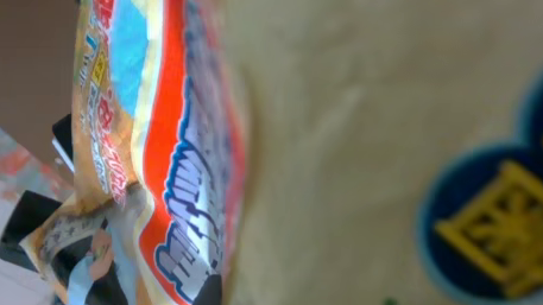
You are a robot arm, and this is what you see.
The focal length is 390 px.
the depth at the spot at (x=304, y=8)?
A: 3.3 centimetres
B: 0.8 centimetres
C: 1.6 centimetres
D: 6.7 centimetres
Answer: D
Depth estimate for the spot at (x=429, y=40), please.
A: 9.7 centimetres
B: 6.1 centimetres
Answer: B
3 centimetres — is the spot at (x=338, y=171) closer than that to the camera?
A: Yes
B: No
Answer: B
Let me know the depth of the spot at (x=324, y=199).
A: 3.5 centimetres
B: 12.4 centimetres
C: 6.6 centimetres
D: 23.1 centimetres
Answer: C
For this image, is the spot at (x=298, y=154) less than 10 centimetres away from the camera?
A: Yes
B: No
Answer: A
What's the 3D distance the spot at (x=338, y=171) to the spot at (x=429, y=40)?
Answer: 2.5 centimetres.
